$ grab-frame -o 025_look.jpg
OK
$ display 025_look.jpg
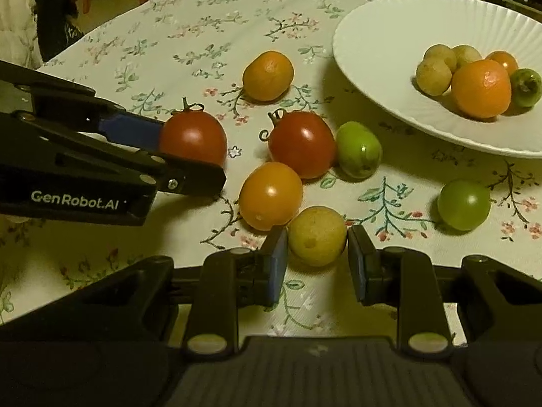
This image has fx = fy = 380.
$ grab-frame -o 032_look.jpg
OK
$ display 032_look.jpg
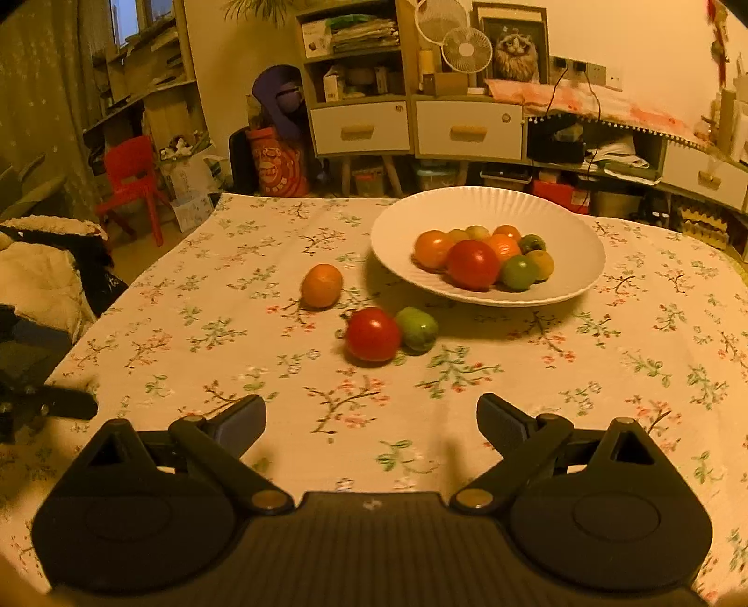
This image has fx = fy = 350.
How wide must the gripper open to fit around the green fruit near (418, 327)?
about 1.0 inches

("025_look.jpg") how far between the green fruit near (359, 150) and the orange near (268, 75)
about 3.6 inches

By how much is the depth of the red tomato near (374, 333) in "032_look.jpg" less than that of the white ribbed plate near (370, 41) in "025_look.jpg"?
1.8 inches

